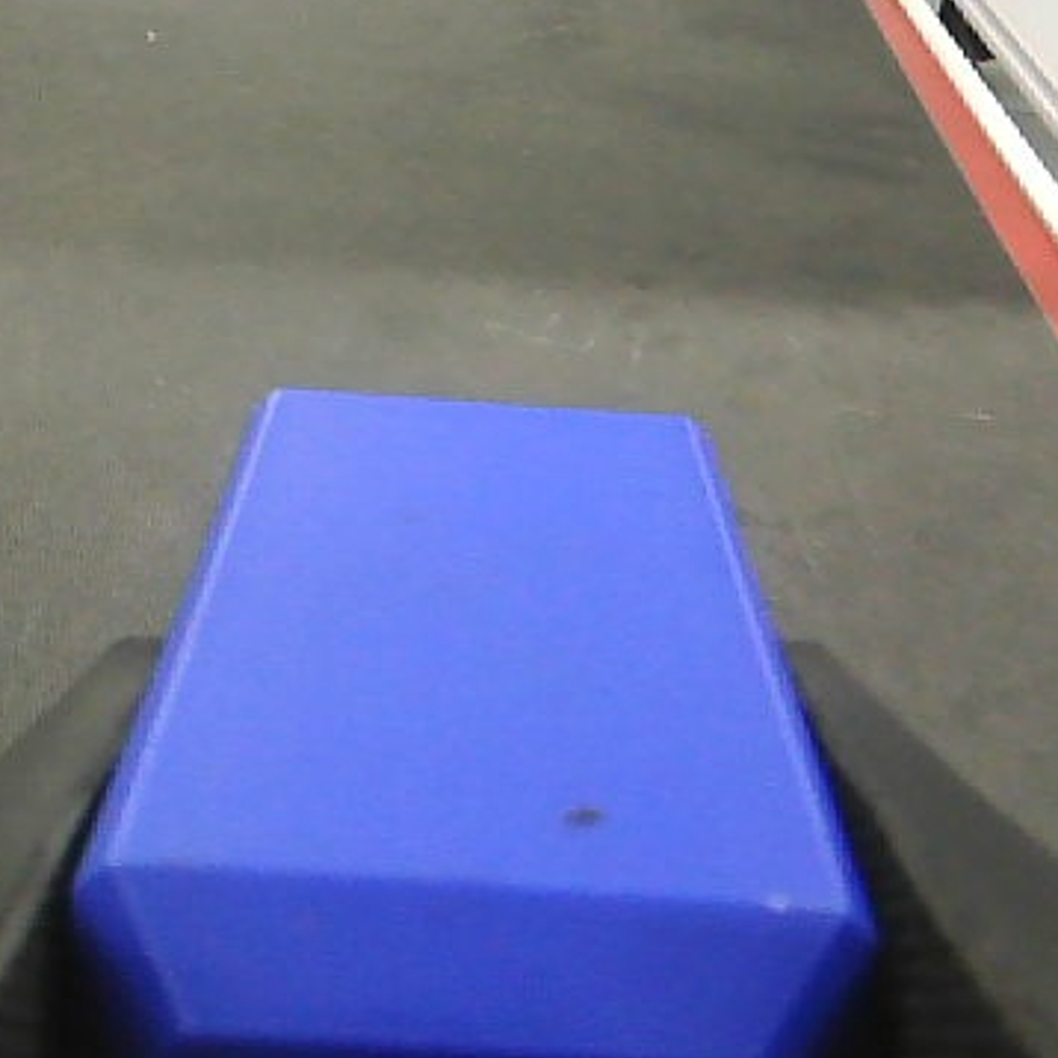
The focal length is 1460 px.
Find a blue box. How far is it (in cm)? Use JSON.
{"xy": [465, 846], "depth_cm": 8.6}
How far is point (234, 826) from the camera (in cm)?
8.7
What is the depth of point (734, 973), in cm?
8.4
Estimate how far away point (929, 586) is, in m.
0.489
